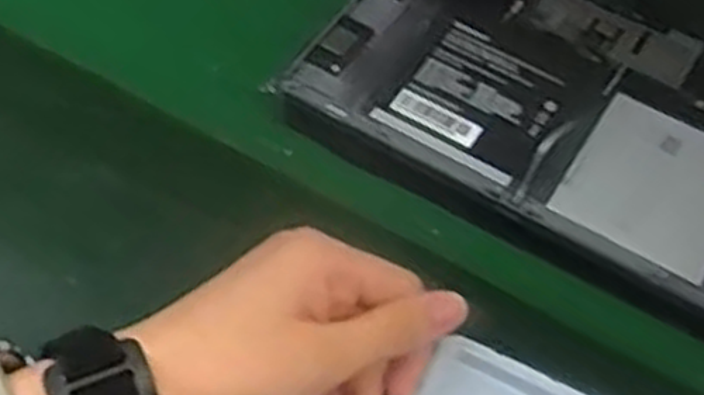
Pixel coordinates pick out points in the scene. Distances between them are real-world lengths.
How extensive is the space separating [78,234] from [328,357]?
0.153m

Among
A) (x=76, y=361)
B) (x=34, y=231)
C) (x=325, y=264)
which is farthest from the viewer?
(x=34, y=231)

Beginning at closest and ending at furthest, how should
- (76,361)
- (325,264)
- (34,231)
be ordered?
(76,361) → (325,264) → (34,231)

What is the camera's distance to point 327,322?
0.376 meters

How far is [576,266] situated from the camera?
45.5cm

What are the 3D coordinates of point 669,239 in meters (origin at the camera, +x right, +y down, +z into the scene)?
(0.139, 0.018, 0.454)

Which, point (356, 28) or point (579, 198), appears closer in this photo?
point (579, 198)

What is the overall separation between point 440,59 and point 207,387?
0.222 m

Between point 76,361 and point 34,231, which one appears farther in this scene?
point 34,231

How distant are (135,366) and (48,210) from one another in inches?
5.70

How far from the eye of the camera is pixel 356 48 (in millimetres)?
508

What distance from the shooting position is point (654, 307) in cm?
45.1

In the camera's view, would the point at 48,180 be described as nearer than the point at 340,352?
No

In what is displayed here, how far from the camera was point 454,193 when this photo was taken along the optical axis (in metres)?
0.470

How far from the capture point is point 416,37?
516 mm

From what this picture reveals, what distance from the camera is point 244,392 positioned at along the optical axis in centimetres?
36.2

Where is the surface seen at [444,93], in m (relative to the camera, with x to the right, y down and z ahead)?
(0.045, -0.051, 0.496)

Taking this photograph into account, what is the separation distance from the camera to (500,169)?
46.9 centimetres

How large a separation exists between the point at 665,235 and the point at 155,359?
0.233 meters

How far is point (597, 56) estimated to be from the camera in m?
0.517

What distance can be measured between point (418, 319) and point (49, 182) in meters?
0.197

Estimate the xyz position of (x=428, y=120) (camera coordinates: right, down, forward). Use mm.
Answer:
(36, -37, 483)

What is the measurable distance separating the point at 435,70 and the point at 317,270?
161 millimetres
